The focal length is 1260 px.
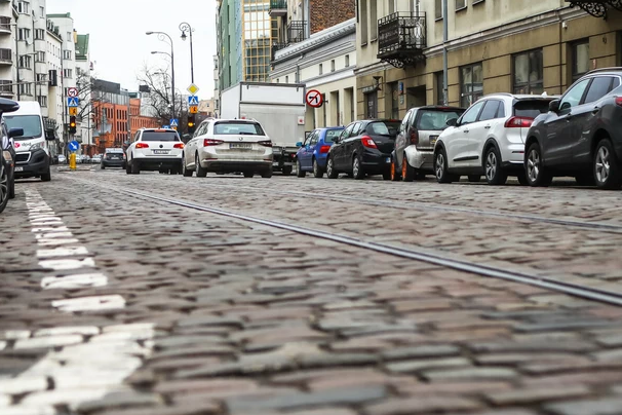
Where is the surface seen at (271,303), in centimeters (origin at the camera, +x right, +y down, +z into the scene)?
(-17, 42, 558)

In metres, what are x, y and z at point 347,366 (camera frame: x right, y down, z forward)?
(0.12, 0.50, 4.00)

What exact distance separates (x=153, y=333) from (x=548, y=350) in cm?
148

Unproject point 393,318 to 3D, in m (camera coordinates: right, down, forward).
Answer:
(0.33, 0.44, 5.01)

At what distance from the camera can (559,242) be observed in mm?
8530

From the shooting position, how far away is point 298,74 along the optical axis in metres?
65.2

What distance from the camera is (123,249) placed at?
863cm

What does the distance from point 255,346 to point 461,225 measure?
20.4ft

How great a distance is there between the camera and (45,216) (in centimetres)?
1337

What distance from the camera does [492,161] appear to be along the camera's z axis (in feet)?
71.4

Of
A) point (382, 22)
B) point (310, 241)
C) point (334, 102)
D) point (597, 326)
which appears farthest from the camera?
point (334, 102)

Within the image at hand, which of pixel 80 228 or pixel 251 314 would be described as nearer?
pixel 251 314

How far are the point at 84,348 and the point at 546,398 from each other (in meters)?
1.73

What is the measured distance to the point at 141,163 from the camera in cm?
4611

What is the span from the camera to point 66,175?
46.2 m

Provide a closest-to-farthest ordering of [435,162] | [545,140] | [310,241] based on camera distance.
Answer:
[310,241], [545,140], [435,162]

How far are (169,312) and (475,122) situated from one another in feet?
57.8

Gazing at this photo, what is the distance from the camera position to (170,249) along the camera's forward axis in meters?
8.55

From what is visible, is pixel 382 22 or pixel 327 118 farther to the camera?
pixel 327 118

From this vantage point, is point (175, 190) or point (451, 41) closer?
point (175, 190)

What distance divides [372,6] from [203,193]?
1195 inches

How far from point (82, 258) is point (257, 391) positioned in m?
4.51

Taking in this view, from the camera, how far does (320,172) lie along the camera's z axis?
34.5m
